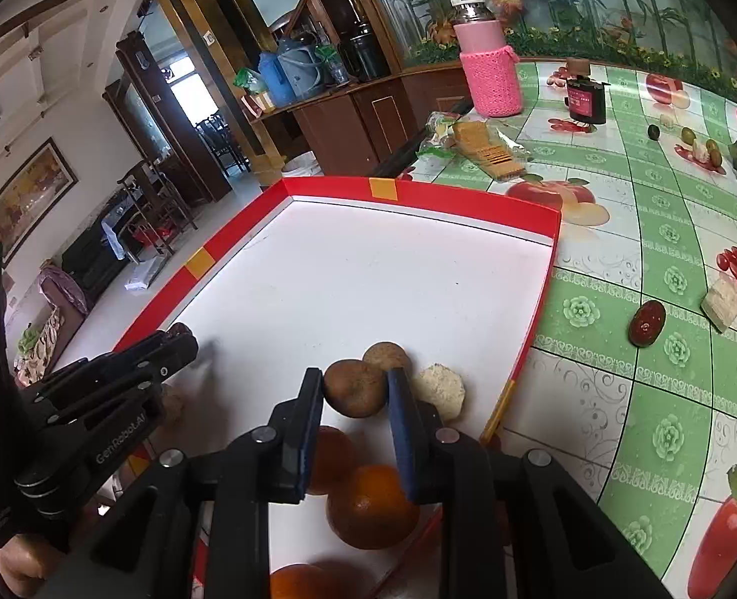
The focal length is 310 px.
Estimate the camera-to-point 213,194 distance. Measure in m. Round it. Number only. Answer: 3.2
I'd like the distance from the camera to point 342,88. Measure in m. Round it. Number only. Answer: 1.2
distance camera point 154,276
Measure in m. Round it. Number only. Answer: 2.4
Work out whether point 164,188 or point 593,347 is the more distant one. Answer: point 164,188
